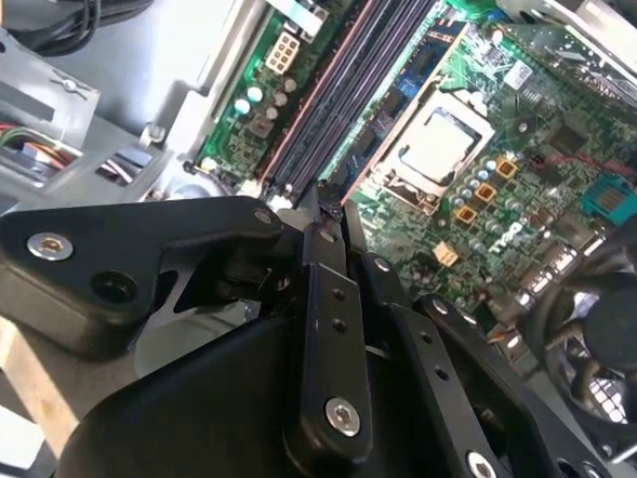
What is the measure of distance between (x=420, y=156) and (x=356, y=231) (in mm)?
133

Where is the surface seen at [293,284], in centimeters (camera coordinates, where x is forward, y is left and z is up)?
(10.3, 0.6, -1.1)

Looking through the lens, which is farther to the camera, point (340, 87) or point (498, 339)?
point (498, 339)

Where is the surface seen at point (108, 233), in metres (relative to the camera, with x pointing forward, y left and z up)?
(0.078, 0.039, 0.001)

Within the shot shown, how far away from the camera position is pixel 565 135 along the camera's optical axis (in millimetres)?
258

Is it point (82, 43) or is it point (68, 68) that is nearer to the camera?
point (82, 43)

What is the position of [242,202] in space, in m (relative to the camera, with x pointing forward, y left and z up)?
(0.114, 0.020, 0.010)

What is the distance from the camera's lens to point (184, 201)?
0.099 m

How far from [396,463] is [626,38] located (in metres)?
0.187

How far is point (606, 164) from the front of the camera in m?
0.270

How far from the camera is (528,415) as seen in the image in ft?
0.287

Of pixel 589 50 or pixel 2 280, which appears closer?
pixel 2 280

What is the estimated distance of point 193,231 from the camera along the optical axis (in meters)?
0.091

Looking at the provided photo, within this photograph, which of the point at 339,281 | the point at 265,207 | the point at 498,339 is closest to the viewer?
the point at 339,281

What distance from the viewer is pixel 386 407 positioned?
0.079 meters

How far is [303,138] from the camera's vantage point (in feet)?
0.804

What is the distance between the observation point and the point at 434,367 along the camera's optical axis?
84 mm

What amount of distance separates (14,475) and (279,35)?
0.226 metres

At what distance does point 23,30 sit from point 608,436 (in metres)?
0.338

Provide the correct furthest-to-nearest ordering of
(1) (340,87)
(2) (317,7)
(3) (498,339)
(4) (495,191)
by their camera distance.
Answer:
(3) (498,339) > (4) (495,191) > (1) (340,87) > (2) (317,7)

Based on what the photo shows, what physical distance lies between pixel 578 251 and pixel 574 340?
0.084m

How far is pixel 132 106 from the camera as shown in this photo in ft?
0.833
